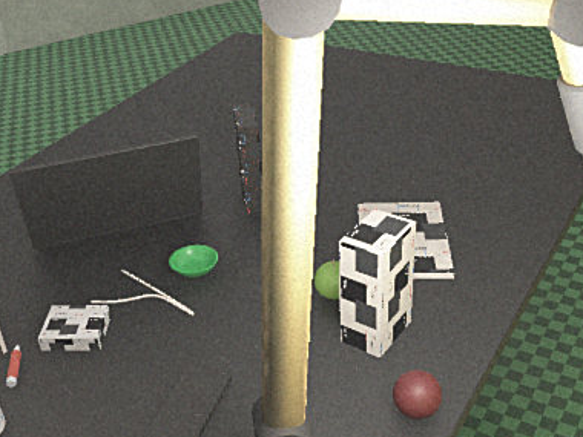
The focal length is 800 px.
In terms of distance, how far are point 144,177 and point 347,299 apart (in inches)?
17.63

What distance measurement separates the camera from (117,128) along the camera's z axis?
5.909 feet

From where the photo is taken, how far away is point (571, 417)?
1.85m

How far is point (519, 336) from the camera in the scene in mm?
2089

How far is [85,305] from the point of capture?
1.22 meters

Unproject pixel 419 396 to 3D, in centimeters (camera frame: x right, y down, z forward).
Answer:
(16.0, 22.3, 99.3)

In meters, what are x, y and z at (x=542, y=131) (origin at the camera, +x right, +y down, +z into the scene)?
(0.518, -0.180, 1.684)

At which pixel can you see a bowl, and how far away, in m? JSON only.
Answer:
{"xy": [194, 261], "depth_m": 1.342}

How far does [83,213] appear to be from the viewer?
4.498 ft

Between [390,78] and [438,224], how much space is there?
663 mm

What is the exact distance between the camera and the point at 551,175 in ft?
5.02

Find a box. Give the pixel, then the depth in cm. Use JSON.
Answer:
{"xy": [74, 327], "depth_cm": 117.6}

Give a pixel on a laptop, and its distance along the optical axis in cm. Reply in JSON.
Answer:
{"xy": [109, 190], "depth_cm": 135.0}

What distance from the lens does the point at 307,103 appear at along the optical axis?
25.60 inches

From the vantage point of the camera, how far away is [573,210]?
1.43 metres
